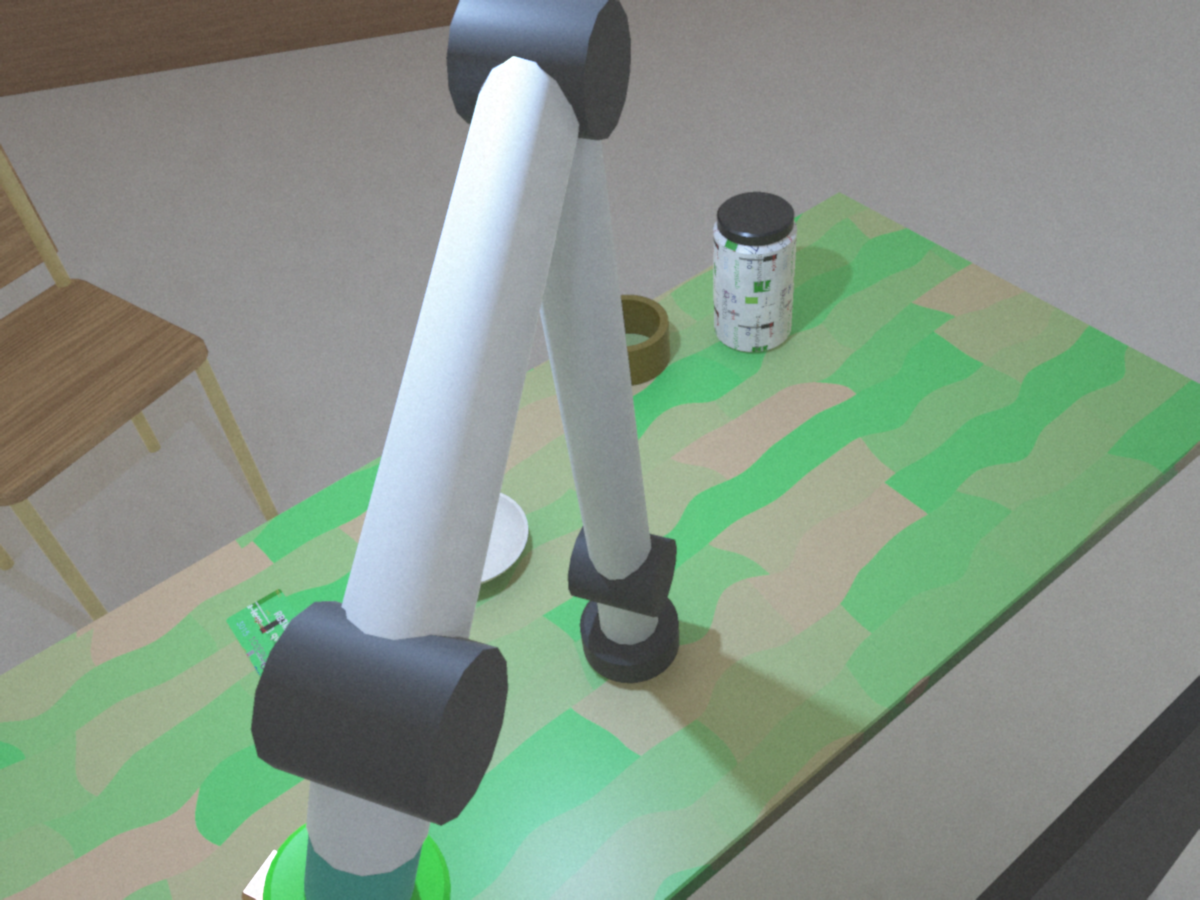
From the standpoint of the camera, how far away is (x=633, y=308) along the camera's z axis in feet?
3.83

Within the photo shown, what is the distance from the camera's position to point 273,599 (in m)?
0.98

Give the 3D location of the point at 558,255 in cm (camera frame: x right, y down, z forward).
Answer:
(-2.2, -10.3, 57.2)

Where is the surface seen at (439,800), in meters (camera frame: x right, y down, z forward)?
(-0.054, 0.118, 0.364)

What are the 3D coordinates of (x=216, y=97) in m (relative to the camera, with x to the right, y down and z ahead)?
(-1.247, -1.146, 3.523)

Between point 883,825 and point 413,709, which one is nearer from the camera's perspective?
point 413,709

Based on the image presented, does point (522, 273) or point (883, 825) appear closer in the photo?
point (522, 273)

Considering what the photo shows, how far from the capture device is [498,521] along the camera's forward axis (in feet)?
3.33

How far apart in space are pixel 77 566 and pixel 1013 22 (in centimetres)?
311.2

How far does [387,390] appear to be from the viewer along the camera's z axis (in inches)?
97.52

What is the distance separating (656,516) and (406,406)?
613mm

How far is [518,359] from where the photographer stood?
1.429 feet

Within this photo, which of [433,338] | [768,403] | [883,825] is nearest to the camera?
[433,338]

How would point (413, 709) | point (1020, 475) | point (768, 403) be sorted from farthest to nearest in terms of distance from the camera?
point (768, 403), point (1020, 475), point (413, 709)

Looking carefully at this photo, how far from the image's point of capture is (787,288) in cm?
110.8

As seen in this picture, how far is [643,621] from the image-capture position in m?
0.86

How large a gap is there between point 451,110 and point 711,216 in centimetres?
99.9

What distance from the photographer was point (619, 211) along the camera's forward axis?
2893 millimetres

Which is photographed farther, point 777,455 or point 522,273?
point 777,455

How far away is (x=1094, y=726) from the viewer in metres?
1.77

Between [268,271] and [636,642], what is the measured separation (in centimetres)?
224.2

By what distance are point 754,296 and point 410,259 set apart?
1873mm

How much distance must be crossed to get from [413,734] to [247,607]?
679 mm
